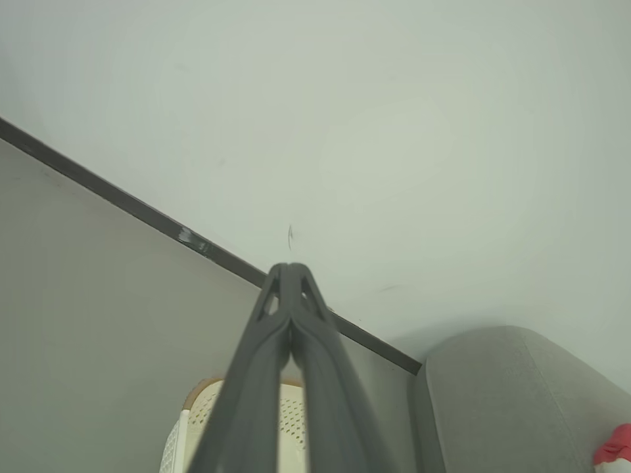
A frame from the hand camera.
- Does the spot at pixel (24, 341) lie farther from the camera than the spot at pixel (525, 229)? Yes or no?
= no
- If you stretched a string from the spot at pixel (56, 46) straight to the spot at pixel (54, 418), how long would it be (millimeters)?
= 581
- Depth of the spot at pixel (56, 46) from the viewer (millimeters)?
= 500
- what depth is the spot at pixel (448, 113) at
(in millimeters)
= 500
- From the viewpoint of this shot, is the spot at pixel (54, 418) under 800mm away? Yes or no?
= yes
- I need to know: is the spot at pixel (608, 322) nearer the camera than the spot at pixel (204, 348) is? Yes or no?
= no
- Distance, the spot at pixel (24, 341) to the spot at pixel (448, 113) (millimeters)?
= 679
